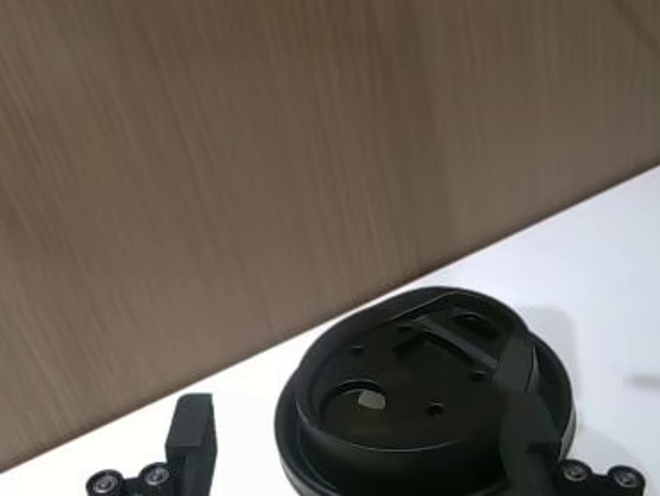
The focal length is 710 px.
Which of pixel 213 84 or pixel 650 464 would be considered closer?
pixel 650 464

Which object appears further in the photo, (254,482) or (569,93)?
(569,93)

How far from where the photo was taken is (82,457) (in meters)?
0.378

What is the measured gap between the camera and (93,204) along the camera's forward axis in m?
0.339

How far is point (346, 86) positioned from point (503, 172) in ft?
0.402

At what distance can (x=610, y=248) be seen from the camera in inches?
17.17

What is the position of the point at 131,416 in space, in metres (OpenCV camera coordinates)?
(-0.112, 0.095, 0.393)

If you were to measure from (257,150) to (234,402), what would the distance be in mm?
139

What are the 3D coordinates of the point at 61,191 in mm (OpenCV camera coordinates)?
(-125, -26, 330)

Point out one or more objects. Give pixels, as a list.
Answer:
- black lidded cup [416, 418]

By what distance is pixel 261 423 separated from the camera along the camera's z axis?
1.223 ft

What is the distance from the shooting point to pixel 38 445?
37.8 cm

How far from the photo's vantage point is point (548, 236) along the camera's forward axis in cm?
46.2

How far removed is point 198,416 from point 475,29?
301mm

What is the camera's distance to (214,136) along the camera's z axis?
351mm

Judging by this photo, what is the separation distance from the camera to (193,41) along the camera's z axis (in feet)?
1.081

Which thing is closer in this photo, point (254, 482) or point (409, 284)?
point (254, 482)

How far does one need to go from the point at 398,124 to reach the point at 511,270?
12.1 cm
